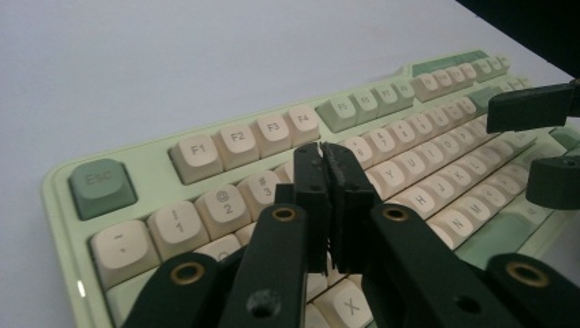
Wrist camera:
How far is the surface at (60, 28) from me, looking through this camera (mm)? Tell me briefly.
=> About 208 millimetres.
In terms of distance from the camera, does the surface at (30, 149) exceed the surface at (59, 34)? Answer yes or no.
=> no
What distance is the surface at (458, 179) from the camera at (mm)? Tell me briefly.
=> About 167 millimetres from the camera.
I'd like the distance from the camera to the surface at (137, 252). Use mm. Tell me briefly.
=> Roughly 98 millimetres from the viewpoint.
